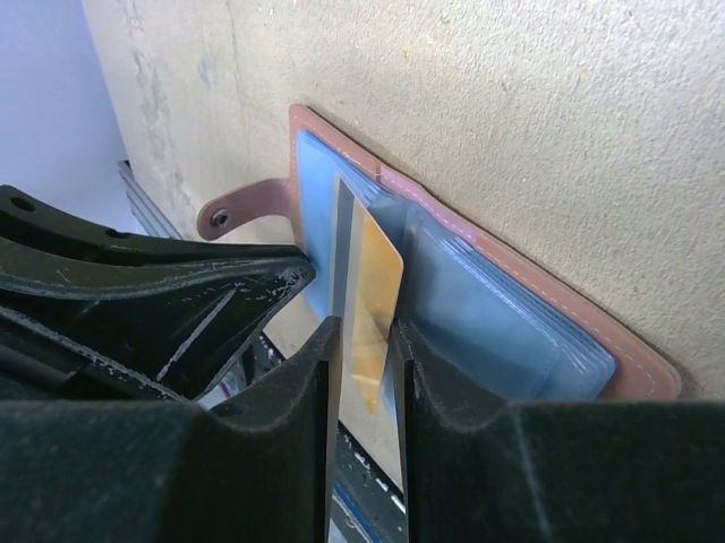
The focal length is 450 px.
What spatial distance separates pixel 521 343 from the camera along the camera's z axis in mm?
116

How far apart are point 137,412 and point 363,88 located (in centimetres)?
13.4

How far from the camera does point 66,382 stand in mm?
157

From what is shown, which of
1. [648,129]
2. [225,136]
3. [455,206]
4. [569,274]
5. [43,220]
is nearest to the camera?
[648,129]

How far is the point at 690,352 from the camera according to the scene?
91 millimetres

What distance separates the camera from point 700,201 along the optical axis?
0.080 metres

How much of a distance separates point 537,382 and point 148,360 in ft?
0.484

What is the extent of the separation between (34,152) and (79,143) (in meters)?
0.049

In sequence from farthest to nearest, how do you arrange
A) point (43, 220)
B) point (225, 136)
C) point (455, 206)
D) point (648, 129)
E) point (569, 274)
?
point (225, 136) > point (43, 220) > point (455, 206) > point (569, 274) > point (648, 129)

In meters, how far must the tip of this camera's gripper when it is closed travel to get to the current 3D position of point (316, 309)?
0.077

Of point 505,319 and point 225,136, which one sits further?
point 225,136

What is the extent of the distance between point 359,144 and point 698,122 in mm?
103

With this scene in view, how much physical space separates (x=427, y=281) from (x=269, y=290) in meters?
0.084

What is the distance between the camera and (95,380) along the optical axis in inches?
6.60

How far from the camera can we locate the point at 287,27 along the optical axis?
0.169 m

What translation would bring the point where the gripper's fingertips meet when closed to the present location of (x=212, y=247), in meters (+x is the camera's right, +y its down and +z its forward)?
(-0.067, -0.029, 0.041)

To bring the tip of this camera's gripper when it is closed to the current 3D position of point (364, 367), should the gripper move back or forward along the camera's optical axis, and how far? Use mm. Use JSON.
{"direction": "forward", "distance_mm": 39}

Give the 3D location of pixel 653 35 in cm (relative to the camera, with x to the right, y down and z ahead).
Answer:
(5.0, -4.3, 7.8)

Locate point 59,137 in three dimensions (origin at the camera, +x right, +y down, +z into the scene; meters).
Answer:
(-0.380, -0.171, 0.537)

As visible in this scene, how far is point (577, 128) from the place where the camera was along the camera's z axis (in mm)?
94

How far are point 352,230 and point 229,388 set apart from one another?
32.9 cm

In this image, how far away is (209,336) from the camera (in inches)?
7.50

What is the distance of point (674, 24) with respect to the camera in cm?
7.5

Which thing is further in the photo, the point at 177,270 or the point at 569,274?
the point at 177,270

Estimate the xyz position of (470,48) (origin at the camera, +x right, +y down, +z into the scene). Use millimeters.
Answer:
(25, -56, 108)

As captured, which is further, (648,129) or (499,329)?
(499,329)

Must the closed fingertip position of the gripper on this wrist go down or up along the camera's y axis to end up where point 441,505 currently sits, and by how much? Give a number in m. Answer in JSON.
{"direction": "down", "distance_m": 0.017}
